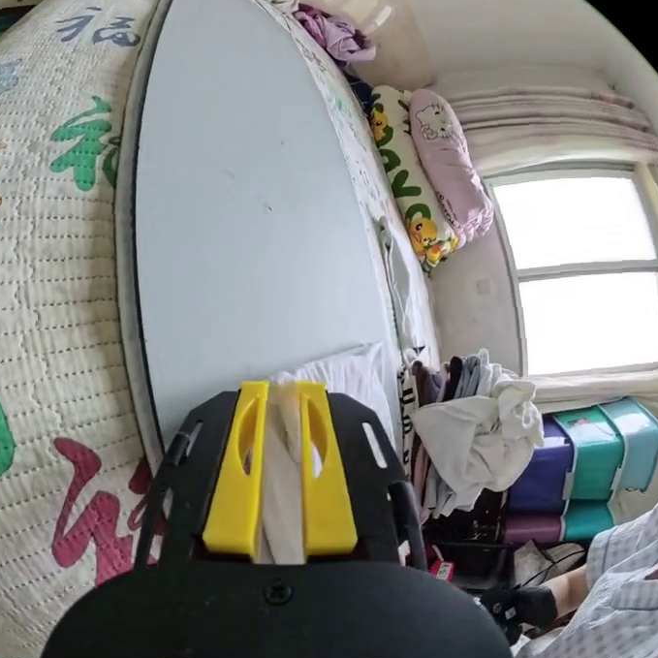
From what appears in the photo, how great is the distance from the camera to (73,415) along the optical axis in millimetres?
85

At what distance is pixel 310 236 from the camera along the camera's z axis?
302 mm

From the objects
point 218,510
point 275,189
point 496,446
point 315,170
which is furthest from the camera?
point 496,446

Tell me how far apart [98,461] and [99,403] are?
0.03 m

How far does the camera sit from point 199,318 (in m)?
0.15

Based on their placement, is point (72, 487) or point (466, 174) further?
point (466, 174)

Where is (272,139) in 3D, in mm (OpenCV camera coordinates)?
(-57, -232, 286)

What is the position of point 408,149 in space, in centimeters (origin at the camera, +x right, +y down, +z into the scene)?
(39.7, -85.5, 114.6)

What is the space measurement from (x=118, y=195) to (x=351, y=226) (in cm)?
36.5

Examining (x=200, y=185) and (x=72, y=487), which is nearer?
(x=72, y=487)

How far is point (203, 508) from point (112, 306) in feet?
0.40

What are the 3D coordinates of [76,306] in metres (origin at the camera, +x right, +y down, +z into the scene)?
(-0.126, -0.018, 0.100)

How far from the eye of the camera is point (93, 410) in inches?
3.71

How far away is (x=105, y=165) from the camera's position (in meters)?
0.12

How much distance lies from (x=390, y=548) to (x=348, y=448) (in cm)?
3.6

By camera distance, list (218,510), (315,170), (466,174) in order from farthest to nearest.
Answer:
(466,174) > (315,170) > (218,510)

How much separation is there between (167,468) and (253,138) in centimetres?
31.2

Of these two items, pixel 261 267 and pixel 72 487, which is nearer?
pixel 72 487

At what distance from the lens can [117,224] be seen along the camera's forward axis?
127mm

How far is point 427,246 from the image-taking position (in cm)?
124.9

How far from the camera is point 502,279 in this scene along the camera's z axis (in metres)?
1.54

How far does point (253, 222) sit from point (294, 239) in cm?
5.7

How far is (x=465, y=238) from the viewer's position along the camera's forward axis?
4.304 feet
